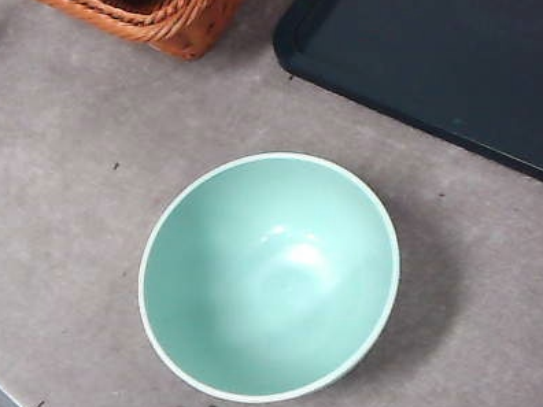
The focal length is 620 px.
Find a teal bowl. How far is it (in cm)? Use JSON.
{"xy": [269, 276], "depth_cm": 33.3}
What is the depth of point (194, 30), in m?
0.38
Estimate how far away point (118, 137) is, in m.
0.41
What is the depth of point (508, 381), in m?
0.28
